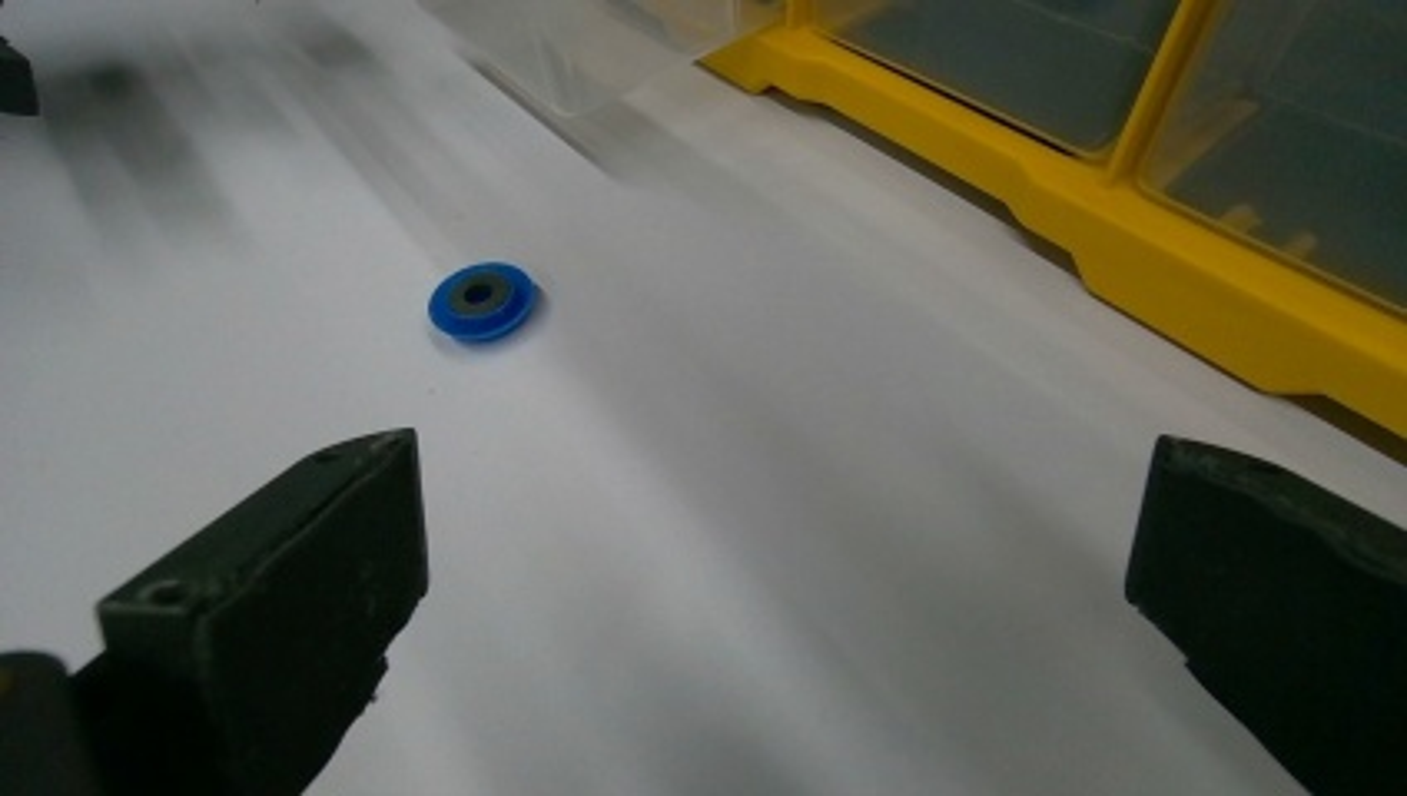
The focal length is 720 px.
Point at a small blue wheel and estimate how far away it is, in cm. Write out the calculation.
Location: (486, 296)
Edges: (433, 301), (535, 301)
Size in the image = 535 - 433 = 102 px
Physical size: about 2.9 cm
Depth = focal length * physical size / size in the image = 720 * 2.9 / 102 = 20.5 cm
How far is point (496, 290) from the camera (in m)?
0.200
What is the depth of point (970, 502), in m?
0.159
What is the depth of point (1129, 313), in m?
0.188
